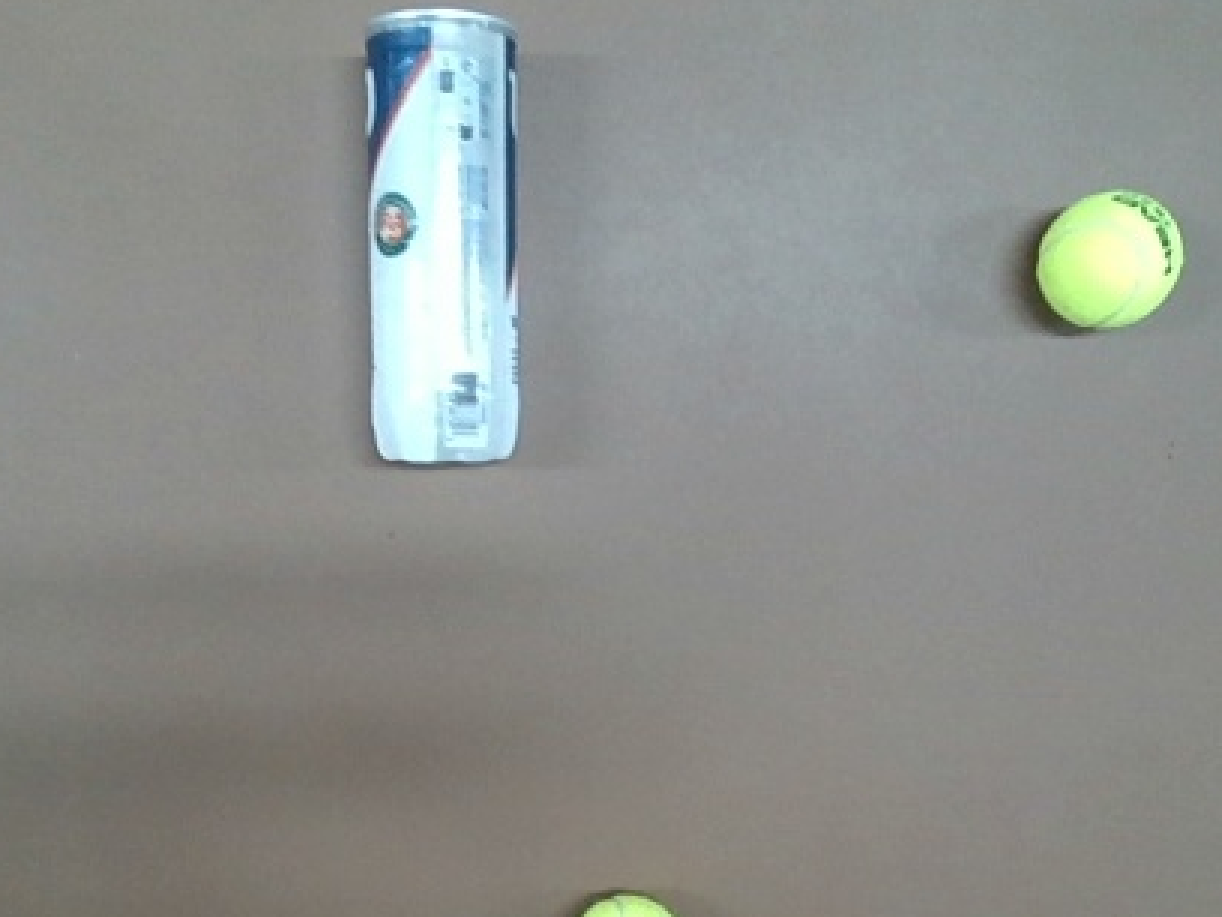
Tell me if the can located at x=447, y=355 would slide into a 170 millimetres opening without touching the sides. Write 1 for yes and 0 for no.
1
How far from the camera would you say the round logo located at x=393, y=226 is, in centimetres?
Approx. 55.8 centimetres.
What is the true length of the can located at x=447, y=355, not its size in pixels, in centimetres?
Approx. 20.9 centimetres.
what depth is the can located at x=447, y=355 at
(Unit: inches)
Approx. 22.2 inches.
